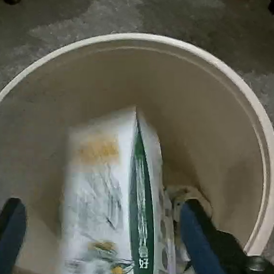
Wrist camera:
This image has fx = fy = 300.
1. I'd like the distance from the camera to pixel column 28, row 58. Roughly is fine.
Approx. 80 cm
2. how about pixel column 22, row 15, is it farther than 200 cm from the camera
Nope
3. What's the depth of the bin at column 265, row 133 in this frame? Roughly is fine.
Approx. 22 cm
